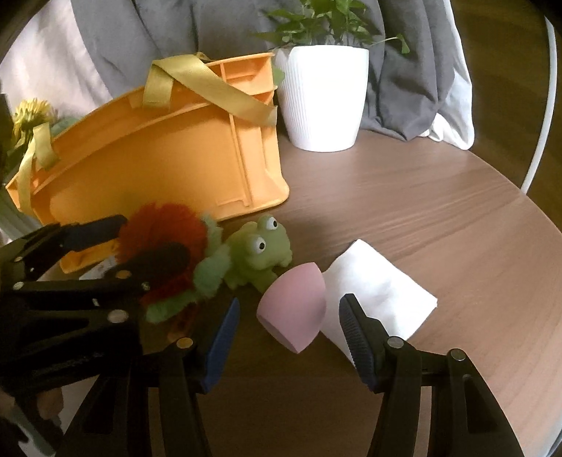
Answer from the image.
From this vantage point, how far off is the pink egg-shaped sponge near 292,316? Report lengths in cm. 11.1 centimeters
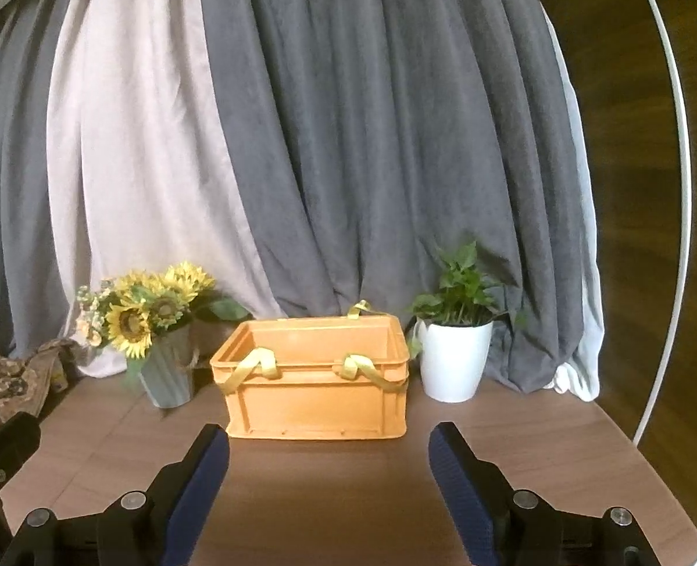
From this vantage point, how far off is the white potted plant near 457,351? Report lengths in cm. 57.0 centimeters
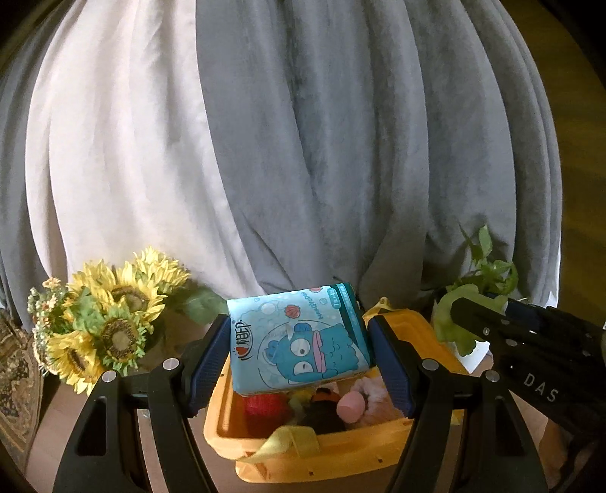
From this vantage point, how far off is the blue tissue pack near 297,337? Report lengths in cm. 10.6 centimeters
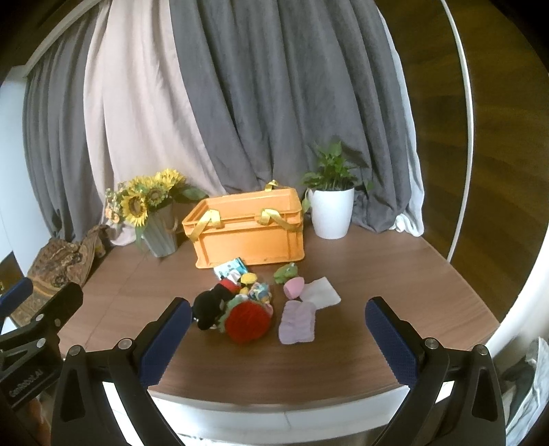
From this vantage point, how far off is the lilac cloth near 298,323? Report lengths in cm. 31.7 centimeters
